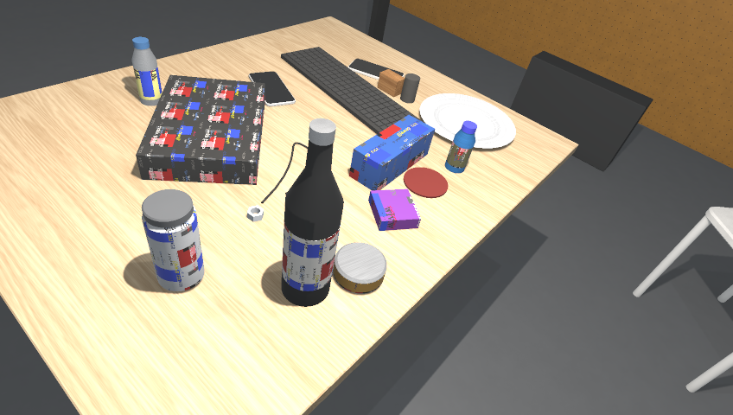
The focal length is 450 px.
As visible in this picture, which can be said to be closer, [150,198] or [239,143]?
[150,198]

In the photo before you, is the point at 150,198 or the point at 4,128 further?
the point at 4,128

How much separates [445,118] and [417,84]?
11.5cm

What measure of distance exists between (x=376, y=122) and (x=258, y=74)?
0.344 m

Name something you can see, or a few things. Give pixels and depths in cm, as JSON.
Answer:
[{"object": "bottle", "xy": [312, 222], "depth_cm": 55.7}, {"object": "box", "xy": [204, 132], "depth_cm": 85.9}, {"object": "keyboard", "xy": [347, 88], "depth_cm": 115.5}]

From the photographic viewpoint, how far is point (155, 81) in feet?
3.160

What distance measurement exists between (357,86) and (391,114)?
5.61 inches

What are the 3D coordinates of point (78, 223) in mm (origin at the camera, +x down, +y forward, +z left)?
(26, 728, 468)

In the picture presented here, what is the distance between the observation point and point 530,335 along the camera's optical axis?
1.552m

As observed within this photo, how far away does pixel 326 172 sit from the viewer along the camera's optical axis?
536 mm

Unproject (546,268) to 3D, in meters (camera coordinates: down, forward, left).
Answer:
(0.244, 1.798, -0.723)

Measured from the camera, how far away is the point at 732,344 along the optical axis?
5.458ft

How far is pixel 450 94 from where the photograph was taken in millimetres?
1223

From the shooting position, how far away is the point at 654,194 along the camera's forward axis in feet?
7.551

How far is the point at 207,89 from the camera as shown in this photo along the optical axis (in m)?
0.970

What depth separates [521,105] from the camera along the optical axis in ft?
8.256

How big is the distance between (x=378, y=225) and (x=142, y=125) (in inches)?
21.35

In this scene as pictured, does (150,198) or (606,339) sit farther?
(606,339)
